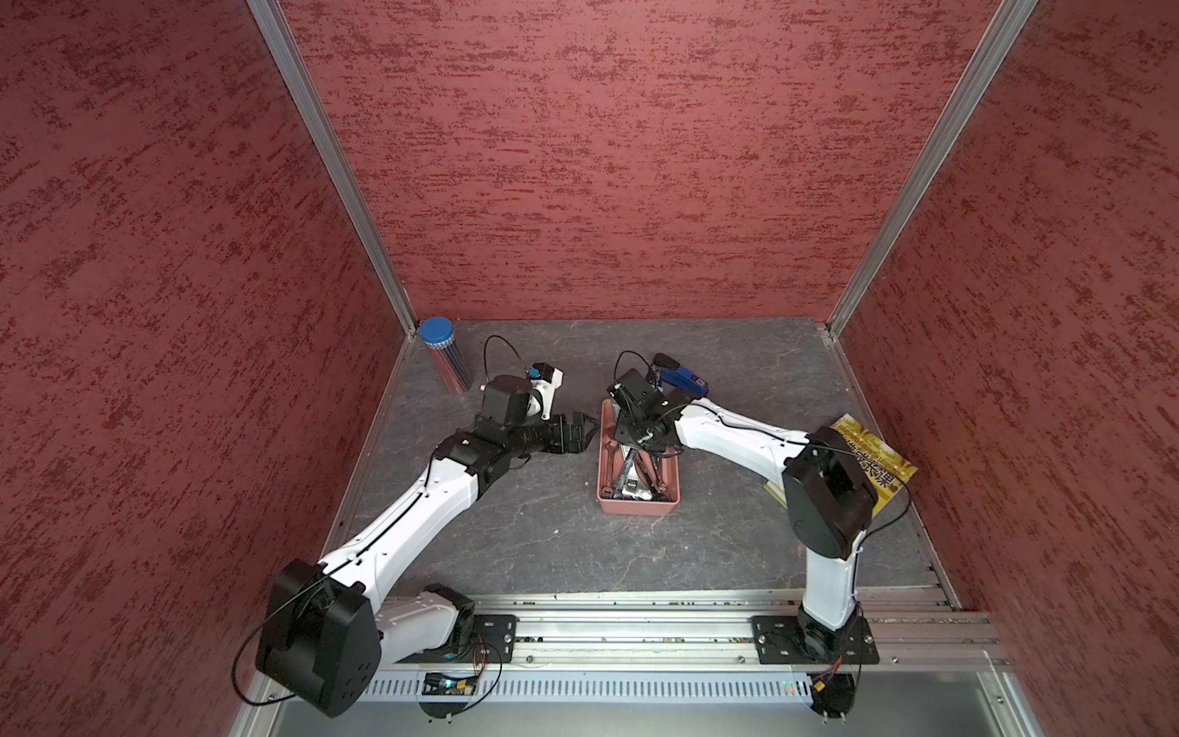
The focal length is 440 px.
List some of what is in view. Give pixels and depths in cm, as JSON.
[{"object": "blue capped pencil tube", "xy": [436, 333], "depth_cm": 93.7}]
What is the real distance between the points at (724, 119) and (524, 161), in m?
0.40
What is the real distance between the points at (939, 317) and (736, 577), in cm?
65.8
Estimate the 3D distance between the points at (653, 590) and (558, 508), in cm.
23.8
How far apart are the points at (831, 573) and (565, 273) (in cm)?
85.5
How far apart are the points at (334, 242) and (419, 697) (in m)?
0.86
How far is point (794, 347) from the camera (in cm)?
118.9
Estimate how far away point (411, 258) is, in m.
1.11
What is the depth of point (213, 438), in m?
0.64
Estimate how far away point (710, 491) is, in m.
0.94
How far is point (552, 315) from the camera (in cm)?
126.0
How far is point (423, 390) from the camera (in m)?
1.09
